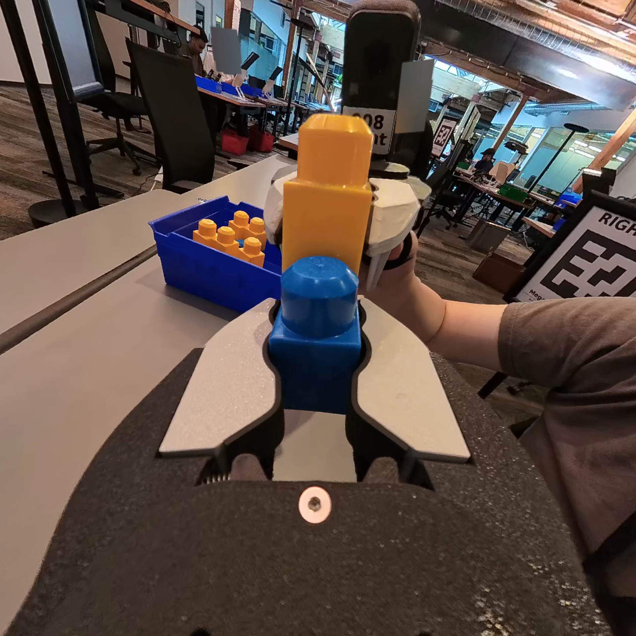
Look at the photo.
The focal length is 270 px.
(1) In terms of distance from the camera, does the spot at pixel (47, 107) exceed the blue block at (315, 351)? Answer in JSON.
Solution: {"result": true}
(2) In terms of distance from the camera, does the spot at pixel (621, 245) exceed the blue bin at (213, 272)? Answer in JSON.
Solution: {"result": true}
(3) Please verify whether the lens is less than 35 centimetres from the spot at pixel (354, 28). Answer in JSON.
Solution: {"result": true}
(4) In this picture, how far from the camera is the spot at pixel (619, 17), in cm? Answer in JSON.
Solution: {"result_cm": 359}
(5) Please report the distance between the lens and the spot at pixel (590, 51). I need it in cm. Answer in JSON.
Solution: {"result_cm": 389}
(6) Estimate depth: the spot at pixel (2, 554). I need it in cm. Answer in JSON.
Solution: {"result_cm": 18}
